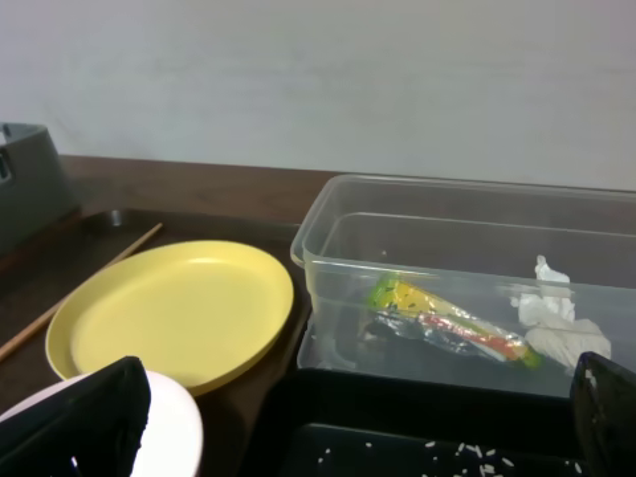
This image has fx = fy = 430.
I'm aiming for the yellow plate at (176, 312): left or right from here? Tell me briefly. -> Left!
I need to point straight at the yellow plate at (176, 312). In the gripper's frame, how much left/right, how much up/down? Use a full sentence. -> It's 0.15 meters to the left and 0.14 meters down in the gripper's frame.
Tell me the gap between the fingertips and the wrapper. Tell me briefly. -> The fingertips are 0.20 meters from the wrapper.
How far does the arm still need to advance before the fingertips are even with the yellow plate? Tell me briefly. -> Roughly 0.23 meters.
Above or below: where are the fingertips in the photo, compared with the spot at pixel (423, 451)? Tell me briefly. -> In the photo, the fingertips are above the spot at pixel (423, 451).
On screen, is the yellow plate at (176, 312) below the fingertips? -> No.
